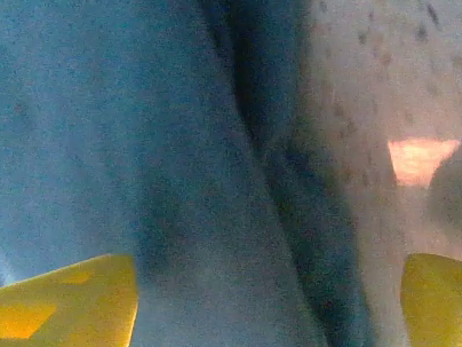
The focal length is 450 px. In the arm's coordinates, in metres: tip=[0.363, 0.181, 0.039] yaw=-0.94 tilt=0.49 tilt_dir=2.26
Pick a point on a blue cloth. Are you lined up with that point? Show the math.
Blue cloth: at (97, 4)
Where the gripper would land: (267, 275)
Gap right in the image ~ -0.040 m
Gap up in the image ~ 0.052 m
Image right, in the arm's axes = (cos(yaw), sin(yaw)) = (cos(-0.94), sin(-0.94)) = (0.590, -0.808)
Image up, in the arm's axes = (-sin(yaw), cos(yaw)) = (0.808, 0.590)
Move = gap right * image right + gap up * image up = -0.040 * (0.590, -0.808) + 0.052 * (0.808, 0.590) = (0.018, 0.063) m
Goal = tip + move = (0.363, 0.181) + (0.018, 0.063) = (0.381, 0.244) m
Length of the move = sqrt(0.018**2 + 0.063**2) = 0.066 m
Lined up (within 0.02 m)? 0.066 >= 0.02, so no
